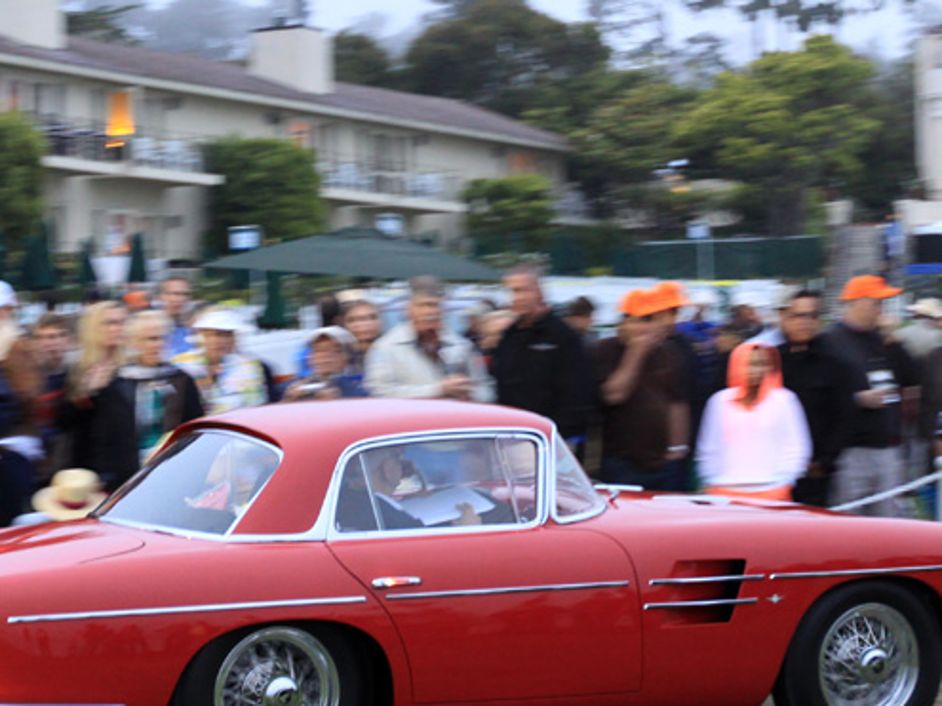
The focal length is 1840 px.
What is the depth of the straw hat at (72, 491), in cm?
843.0
